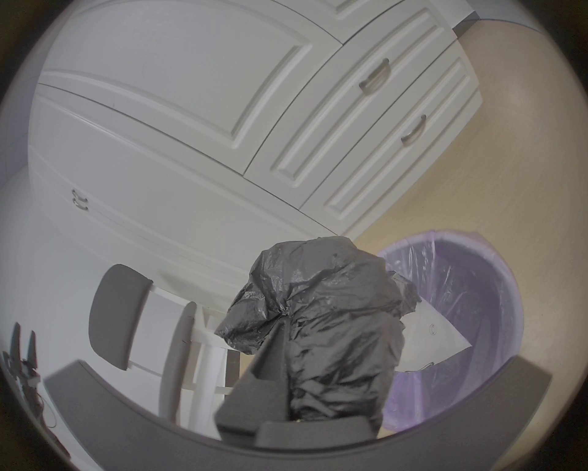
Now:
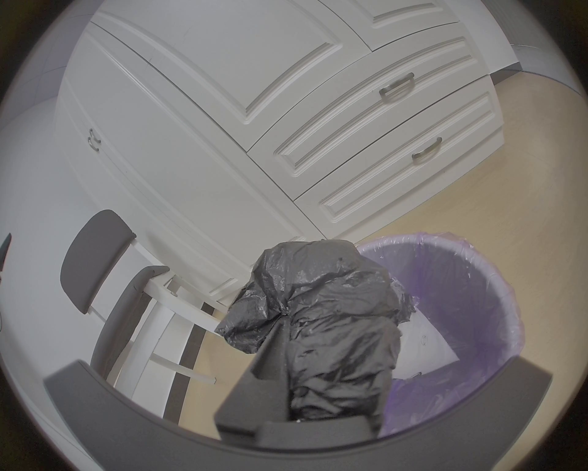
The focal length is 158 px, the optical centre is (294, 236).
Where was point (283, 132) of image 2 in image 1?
[274, 147]
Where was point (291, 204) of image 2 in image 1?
[297, 213]
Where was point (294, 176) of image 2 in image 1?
[295, 186]
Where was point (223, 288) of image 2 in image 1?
hidden
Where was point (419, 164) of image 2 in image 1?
[409, 145]
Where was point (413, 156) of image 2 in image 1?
[403, 139]
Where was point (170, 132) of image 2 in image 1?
[158, 173]
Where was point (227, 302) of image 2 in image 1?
hidden
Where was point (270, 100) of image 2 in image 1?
[253, 118]
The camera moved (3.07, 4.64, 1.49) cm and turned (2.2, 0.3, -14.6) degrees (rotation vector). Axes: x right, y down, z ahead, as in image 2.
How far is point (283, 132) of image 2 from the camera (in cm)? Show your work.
Same point in image 1: (274, 147)
Lens distortion: too large to triangulate
Estimated depth ≈ 33.9 cm
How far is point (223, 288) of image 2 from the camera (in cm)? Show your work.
Same point in image 1: hidden, so can't triangulate
Estimated depth ≈ 76.2 cm
